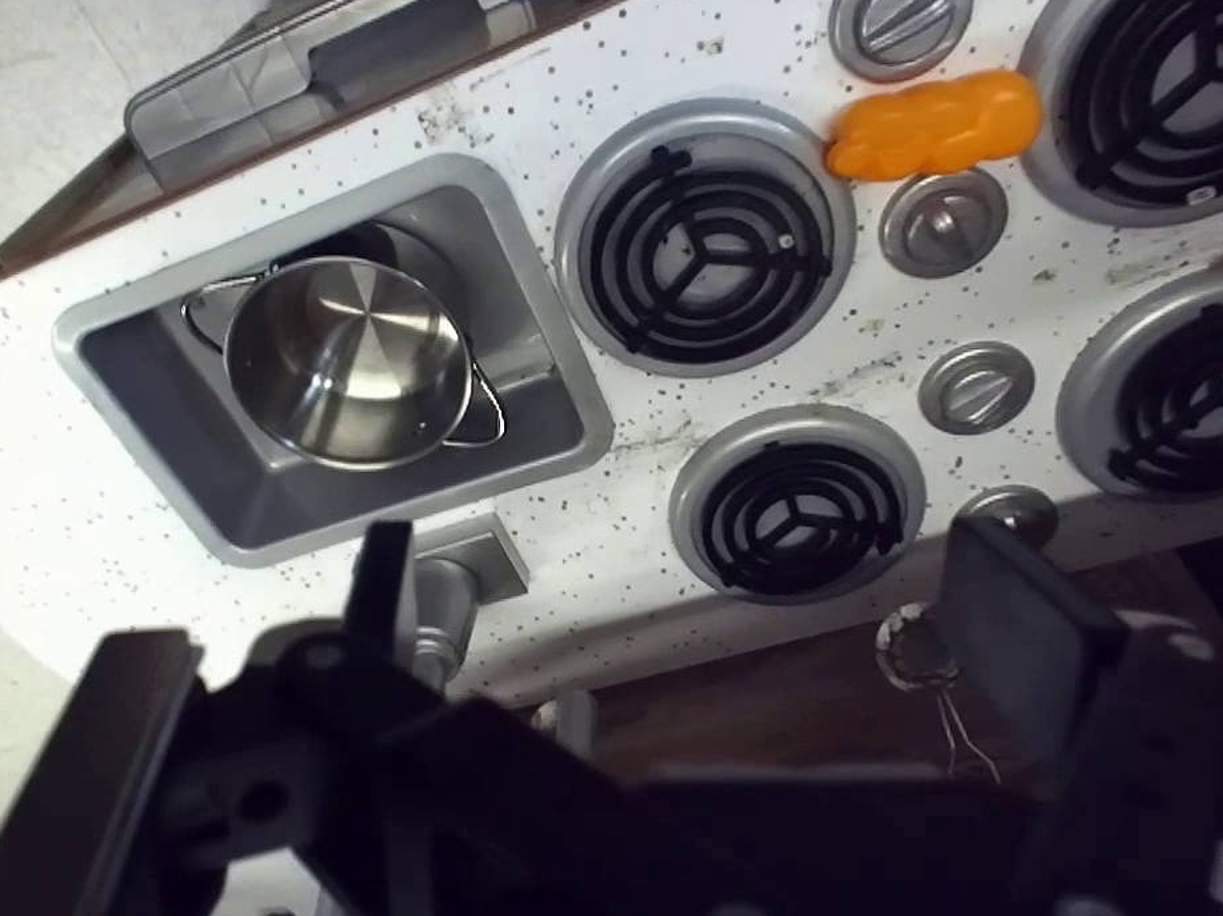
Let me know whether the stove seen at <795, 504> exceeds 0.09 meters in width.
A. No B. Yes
B.
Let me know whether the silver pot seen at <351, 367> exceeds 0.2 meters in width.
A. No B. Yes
A.
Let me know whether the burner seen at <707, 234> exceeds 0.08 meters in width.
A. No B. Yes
B.
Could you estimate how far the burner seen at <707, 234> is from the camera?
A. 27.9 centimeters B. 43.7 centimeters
B.
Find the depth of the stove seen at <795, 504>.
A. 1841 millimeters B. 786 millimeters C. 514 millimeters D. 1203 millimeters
C.
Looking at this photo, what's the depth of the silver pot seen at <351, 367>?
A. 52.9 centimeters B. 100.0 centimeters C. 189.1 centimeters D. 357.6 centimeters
A.
